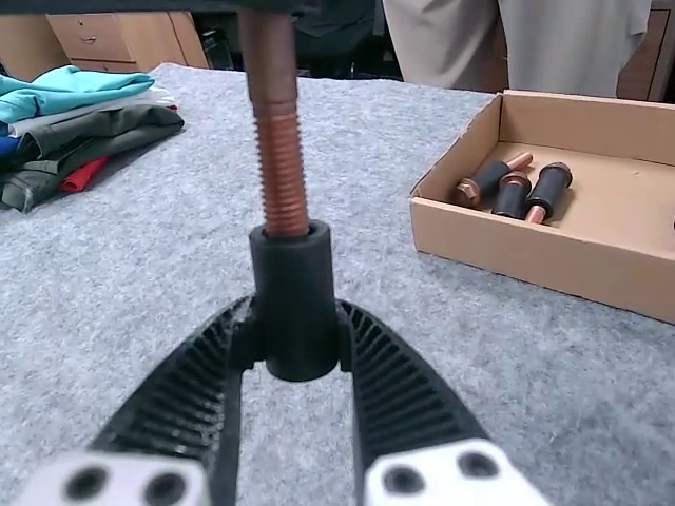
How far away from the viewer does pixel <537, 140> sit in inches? ~14.2 inches.
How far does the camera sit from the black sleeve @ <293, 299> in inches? ~4.5 inches.
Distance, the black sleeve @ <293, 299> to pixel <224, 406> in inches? ~1.2 inches.
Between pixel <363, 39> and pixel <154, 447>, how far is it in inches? ~69.1 inches.
